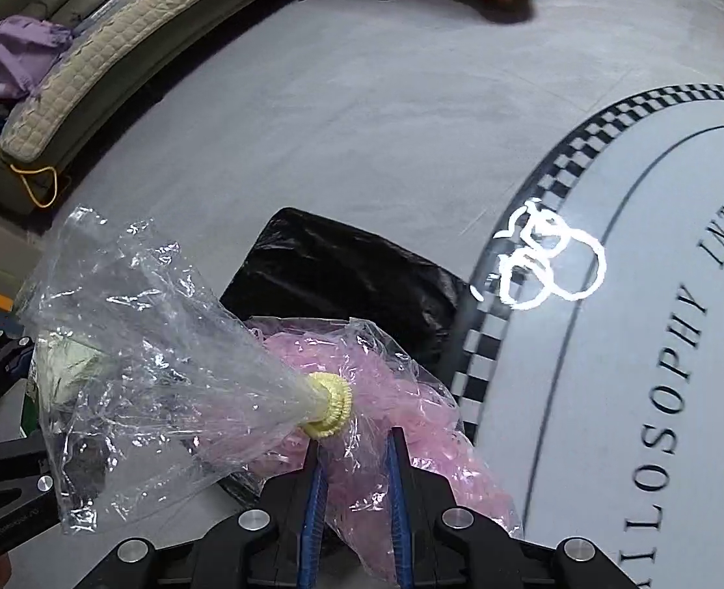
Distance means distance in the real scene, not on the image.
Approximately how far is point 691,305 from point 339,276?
0.445m

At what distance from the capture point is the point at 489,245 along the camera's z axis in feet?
0.758

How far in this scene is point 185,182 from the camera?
1002 millimetres

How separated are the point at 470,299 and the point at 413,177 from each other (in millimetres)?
625

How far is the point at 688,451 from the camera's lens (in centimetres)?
15.1

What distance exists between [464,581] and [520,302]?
175mm

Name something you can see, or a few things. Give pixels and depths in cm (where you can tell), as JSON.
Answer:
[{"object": "round table", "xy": [715, 310]}, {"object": "clear plastic bag", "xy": [150, 375]}, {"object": "yellow band", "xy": [336, 405]}, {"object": "trash bin", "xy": [339, 269], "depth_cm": 55.2}]

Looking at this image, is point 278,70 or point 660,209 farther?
point 278,70

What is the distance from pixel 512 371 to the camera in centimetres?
19.7

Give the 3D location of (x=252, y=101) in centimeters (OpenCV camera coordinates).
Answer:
(-32.3, -58.9, 107.4)

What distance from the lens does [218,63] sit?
4.139ft

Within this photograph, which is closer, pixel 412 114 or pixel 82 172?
pixel 412 114

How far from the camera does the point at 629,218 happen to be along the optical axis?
0.696 ft

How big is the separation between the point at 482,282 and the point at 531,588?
180 mm

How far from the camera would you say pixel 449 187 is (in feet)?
2.494

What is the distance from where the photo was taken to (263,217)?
2.810ft

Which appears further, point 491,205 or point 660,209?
point 491,205

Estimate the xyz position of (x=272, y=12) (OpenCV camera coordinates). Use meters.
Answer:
(-0.365, -1.209, 1.355)
